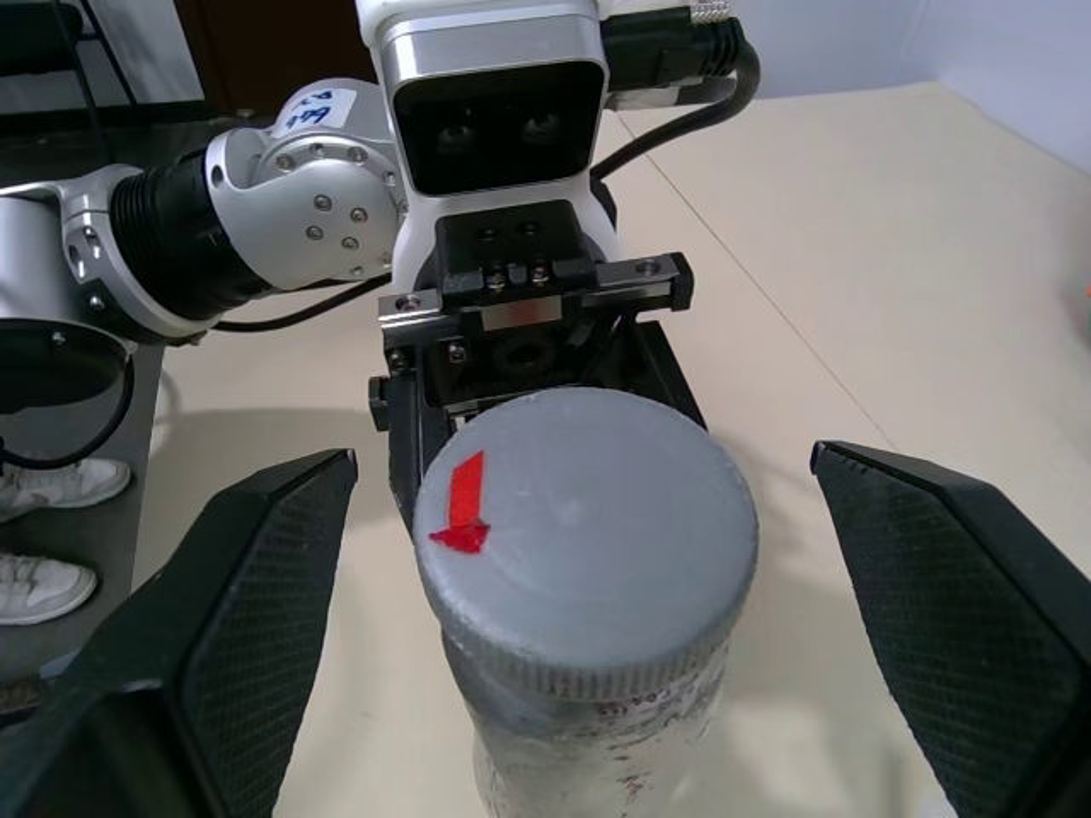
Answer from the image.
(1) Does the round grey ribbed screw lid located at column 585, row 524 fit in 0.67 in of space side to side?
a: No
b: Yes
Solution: a
